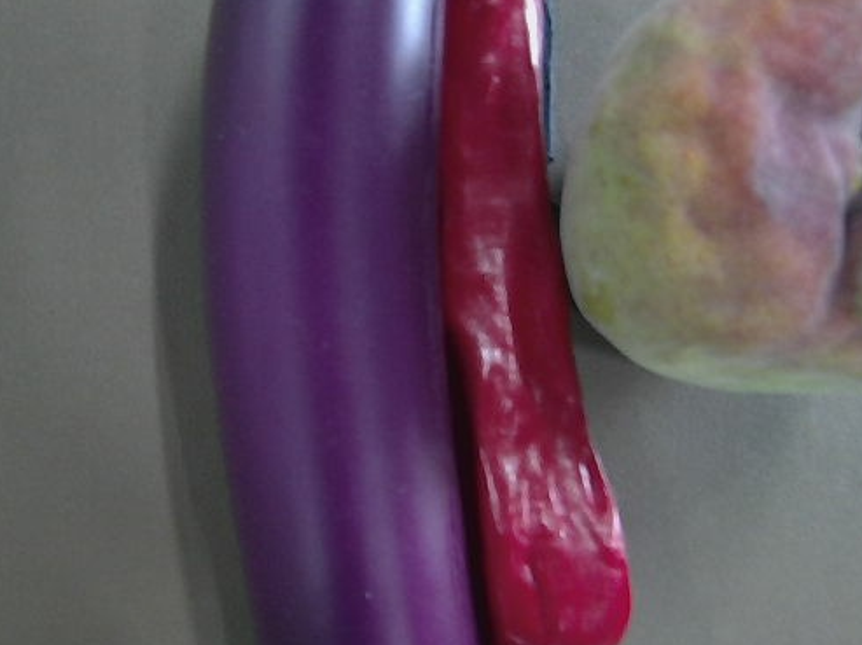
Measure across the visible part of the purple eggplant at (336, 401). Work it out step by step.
Real size ≈ 3.8 cm
Edges: (223, 410), (446, 393)
Size in pixels = sqrt((446 - 223)^2 + (410 - 393)^2) = 224 px
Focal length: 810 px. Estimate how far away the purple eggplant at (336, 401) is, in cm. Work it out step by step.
Depth = focal length * real size / size in pixels = 810 * 3.8 / 224 = 13.7 cm
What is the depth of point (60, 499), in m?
0.160
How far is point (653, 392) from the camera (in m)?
0.178
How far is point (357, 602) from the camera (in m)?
0.130
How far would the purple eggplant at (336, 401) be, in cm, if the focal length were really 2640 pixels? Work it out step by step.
Depth = focal length * real size / size in pixels = 2640 * 3.8 / 224 = 44.8 cm
